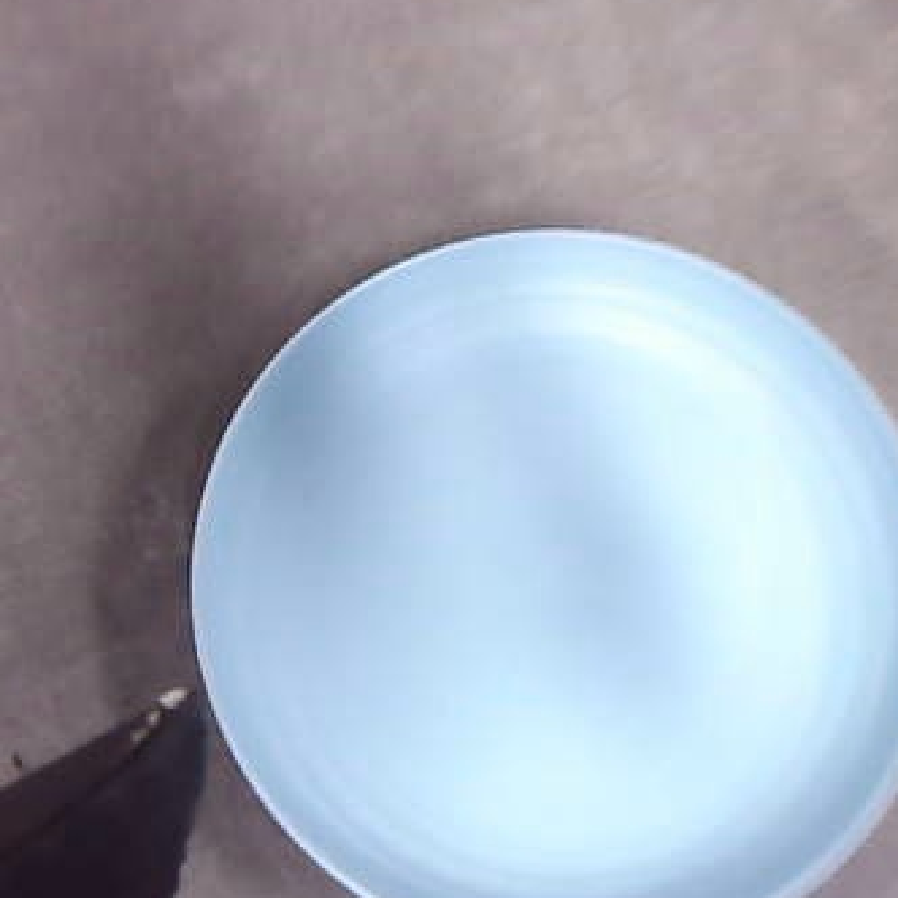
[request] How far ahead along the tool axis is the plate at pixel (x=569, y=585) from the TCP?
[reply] 201 mm
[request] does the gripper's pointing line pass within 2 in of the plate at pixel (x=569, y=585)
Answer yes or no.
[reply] no
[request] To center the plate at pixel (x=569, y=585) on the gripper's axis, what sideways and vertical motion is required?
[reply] left 10 mm; down 78 mm
